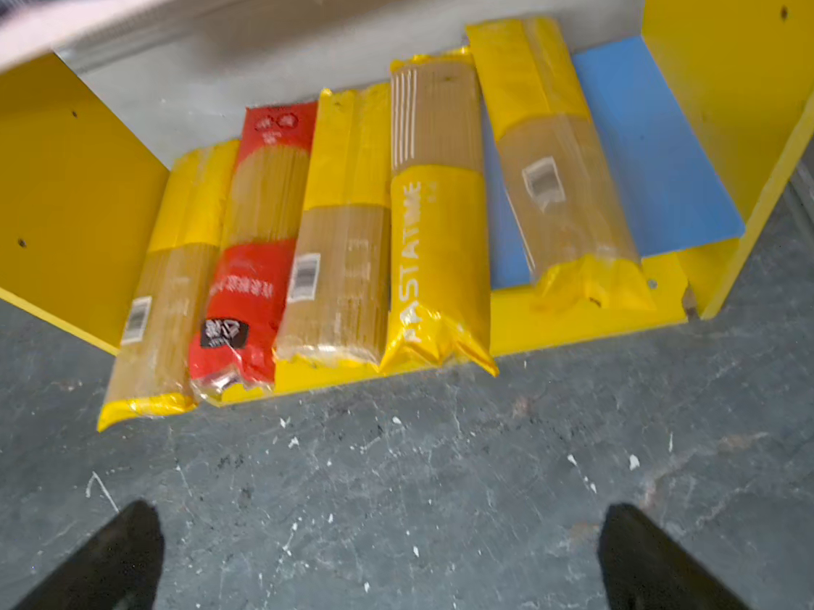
Would you mind estimating how wide the yellow bag seen at (439,261) is?
a) 14 cm
b) 30 cm
c) 7 cm
-> c)
